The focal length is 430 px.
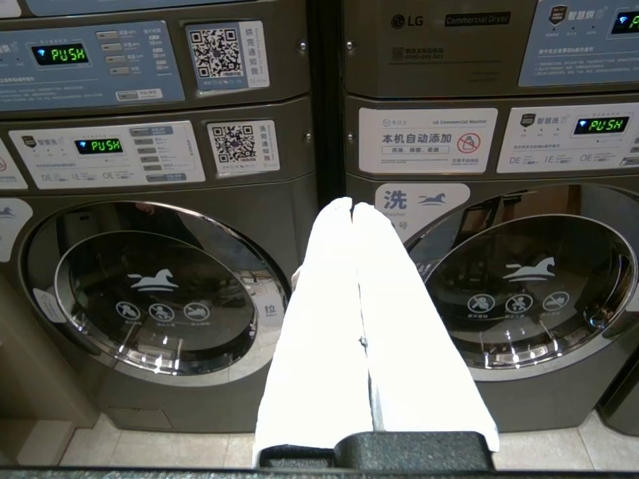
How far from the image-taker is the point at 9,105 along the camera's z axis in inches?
24.02

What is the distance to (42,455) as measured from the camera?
4.016ft

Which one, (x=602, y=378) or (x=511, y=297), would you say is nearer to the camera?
(x=511, y=297)

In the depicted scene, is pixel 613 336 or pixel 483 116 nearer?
pixel 483 116

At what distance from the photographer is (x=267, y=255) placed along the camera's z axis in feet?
2.70

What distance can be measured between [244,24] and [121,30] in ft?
0.52

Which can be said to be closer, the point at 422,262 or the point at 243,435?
the point at 422,262

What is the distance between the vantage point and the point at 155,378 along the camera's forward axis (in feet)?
3.44

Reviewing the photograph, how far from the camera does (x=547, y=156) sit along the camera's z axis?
25.81 inches

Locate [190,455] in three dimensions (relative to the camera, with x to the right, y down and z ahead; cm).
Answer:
(-37.7, 63.1, 124.3)

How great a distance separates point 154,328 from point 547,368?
35.70 inches

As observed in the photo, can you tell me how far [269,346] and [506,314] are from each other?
0.51 metres

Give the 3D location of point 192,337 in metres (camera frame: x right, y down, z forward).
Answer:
(-0.290, 0.225, 0.980)

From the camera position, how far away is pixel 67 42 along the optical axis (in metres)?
0.56

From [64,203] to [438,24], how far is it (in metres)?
0.64

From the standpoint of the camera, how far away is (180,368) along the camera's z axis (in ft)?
3.40

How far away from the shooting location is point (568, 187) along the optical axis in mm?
697
